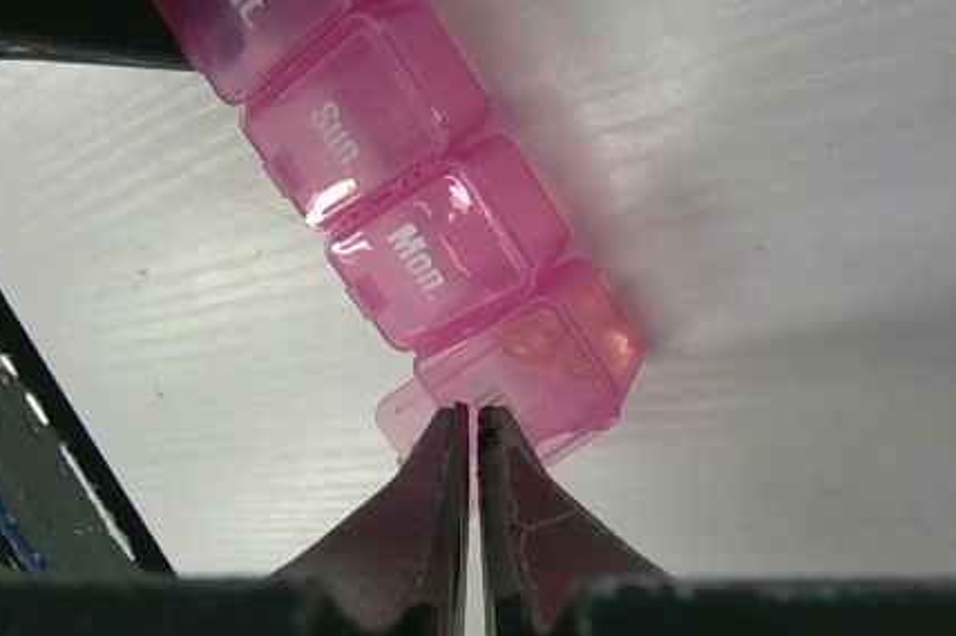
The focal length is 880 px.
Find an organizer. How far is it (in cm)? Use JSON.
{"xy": [362, 103], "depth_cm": 15.1}
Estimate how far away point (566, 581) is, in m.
0.078
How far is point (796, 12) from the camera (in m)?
0.136
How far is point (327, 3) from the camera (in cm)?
14.6
